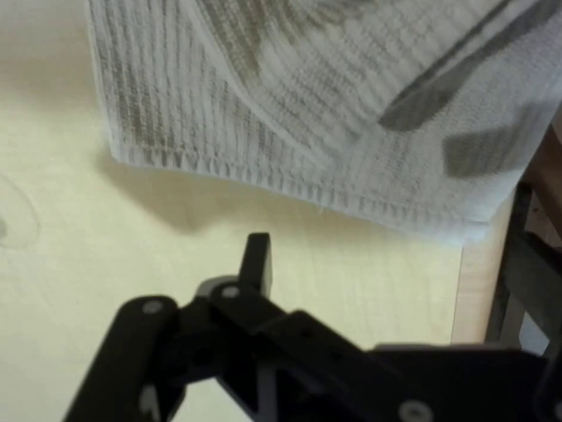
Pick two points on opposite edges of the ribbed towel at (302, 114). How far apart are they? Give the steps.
Actual size ~ 22.5 cm
Opposite edges: (106, 114), (554, 114)
Apparent size = 554 - 106 = 448 px
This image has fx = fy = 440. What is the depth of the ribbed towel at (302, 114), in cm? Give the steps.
Depth = focal length * actual size / apparent size = 440 * 22.5 / 448 = 22.1 cm
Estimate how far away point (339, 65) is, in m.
0.202
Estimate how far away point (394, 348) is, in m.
0.100
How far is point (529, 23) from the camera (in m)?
0.177
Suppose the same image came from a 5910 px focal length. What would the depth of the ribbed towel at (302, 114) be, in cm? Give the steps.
Depth = focal length * actual size / apparent size = 5910 * 22.5 / 448 = 296.8 cm
